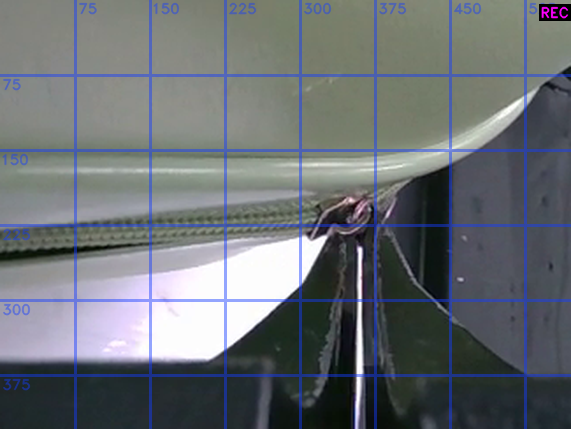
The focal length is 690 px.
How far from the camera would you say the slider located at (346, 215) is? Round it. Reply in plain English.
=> Estimated at 14 centimetres.
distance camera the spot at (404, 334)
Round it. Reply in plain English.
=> The depth is 9 centimetres.
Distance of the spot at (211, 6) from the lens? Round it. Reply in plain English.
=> It's about 9 centimetres away.
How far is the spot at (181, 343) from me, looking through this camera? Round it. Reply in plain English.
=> That's 24 centimetres.
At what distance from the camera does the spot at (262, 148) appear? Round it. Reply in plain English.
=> 12 centimetres or so.
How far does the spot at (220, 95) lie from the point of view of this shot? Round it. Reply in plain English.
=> Its depth is about 11 centimetres.
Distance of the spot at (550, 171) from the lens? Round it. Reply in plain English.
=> Estimated at 35 centimetres.
